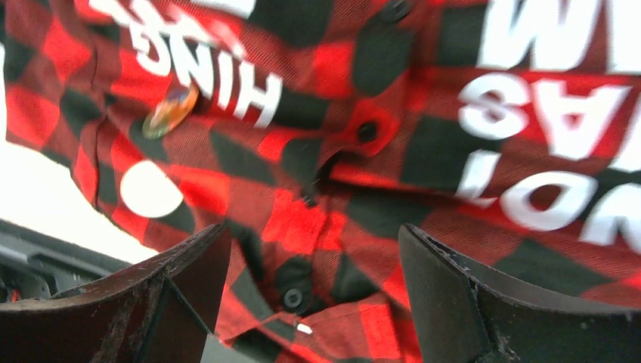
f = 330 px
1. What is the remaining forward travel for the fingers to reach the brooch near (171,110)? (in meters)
~0.089 m.
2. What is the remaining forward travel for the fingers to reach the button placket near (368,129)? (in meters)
~0.049 m.
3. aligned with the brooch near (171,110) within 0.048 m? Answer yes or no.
No.
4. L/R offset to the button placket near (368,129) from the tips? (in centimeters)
Right 2.9 cm.
